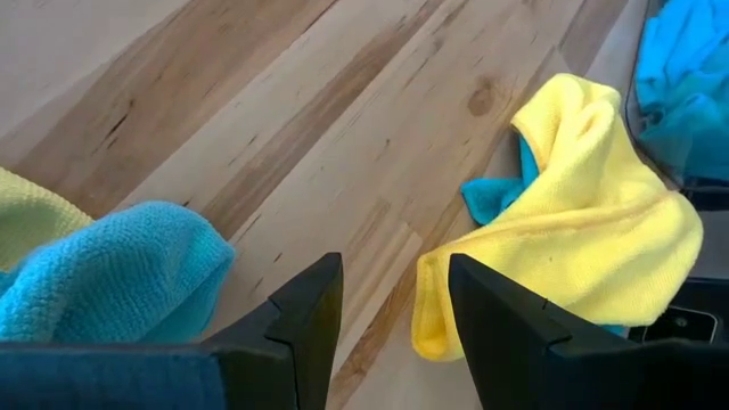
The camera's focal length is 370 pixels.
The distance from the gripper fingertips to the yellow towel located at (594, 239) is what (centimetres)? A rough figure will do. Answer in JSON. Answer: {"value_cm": 17}
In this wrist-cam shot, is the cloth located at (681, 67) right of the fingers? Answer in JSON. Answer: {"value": true}
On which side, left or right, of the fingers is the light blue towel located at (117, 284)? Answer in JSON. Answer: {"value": "left"}
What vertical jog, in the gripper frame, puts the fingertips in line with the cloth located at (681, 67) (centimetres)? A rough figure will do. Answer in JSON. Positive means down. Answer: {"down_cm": -6}
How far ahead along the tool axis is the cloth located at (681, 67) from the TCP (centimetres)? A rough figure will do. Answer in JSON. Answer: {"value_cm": 23}
